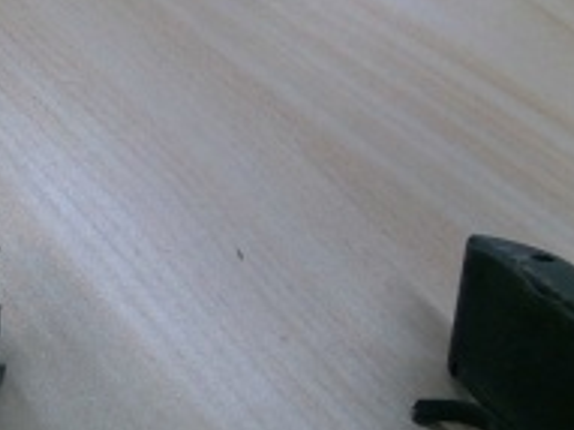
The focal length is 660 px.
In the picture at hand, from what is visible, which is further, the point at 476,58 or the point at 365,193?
the point at 476,58

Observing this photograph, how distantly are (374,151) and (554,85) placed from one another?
4.3 cm

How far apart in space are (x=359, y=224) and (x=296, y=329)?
24mm

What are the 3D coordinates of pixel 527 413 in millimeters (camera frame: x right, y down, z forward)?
(25, 21, 75)

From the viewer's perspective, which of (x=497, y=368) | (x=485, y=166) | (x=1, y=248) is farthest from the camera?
(x=485, y=166)

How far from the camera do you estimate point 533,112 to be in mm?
142

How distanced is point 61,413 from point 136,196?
1.62 inches

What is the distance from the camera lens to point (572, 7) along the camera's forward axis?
16.1 centimetres

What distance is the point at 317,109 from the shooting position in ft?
0.442

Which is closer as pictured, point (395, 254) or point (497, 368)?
point (497, 368)

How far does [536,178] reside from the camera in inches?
5.25

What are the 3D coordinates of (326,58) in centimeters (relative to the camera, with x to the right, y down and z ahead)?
(0.7, -3.3, 14.3)

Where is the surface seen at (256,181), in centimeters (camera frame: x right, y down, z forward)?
(-0.6, -0.6, 12.3)

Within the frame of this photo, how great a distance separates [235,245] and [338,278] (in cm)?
1.8

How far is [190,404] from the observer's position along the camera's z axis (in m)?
0.099

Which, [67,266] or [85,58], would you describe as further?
[85,58]

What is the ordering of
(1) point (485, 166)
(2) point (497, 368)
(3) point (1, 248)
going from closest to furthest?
(2) point (497, 368) < (3) point (1, 248) < (1) point (485, 166)

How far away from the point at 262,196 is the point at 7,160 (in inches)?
1.92

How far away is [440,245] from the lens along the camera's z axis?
122mm

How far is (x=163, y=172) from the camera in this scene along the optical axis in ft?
0.397

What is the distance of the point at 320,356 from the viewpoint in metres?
0.107

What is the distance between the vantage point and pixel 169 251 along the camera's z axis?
4.44 inches

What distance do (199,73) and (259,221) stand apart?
3.7 cm
